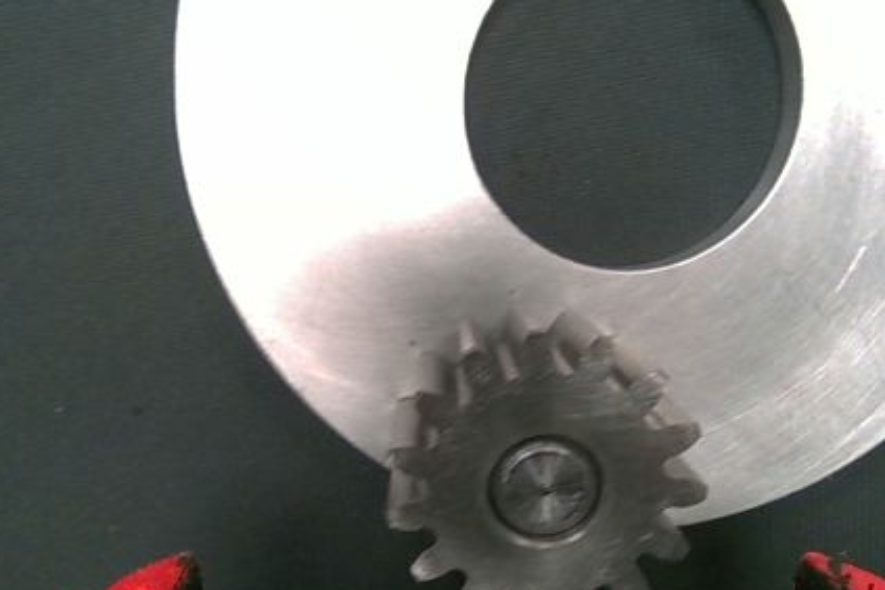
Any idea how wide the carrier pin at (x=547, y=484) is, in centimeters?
I'd say 1.4 cm.
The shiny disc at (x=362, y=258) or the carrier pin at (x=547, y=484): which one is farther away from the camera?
I think the shiny disc.
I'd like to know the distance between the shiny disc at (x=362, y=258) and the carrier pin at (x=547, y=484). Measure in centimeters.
Straight line: 4.7 cm.
